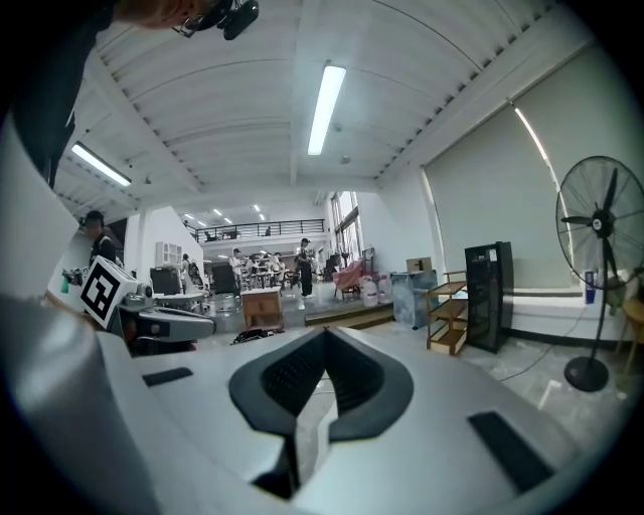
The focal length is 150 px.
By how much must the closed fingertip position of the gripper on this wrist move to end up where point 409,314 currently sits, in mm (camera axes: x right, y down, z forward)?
(1187, 797, 1882)

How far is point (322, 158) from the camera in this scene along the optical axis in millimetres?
2367

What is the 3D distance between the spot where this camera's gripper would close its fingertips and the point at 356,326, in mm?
2390

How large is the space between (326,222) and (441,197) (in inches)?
171.58

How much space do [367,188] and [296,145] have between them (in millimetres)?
1901

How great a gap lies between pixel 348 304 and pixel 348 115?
3140 mm

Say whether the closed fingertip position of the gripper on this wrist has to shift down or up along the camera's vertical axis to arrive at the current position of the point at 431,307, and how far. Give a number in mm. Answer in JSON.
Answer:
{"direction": "down", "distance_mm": 714}

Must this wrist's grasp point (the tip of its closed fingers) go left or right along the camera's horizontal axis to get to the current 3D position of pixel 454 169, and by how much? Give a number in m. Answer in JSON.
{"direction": "right", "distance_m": 1.846}

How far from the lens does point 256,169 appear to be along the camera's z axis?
7.795 feet

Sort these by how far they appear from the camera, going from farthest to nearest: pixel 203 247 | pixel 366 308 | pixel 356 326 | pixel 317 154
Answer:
pixel 203 247 → pixel 366 308 → pixel 356 326 → pixel 317 154

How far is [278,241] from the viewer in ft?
17.897

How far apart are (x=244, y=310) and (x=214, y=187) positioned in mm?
2396

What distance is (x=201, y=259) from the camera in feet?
16.741

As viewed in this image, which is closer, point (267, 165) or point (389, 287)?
point (267, 165)

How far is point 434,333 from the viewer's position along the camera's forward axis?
1.343 metres

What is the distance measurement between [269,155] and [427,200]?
264.5 cm

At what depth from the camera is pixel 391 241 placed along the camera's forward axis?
3.084 m

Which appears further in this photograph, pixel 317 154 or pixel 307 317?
pixel 307 317

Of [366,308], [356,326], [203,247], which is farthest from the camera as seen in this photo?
[203,247]

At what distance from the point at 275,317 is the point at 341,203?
5004 mm

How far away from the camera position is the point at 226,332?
227.7 centimetres

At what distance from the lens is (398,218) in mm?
2799

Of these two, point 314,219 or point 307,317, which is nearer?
point 307,317

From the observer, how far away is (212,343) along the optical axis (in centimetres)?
183.0

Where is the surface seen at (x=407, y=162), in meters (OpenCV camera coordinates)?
(1.398, -1.657, 2.270)

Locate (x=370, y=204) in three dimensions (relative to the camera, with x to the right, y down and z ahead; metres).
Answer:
(1.104, -1.323, 3.734)

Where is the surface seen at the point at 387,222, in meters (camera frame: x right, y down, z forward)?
(1.306, -0.724, 3.152)
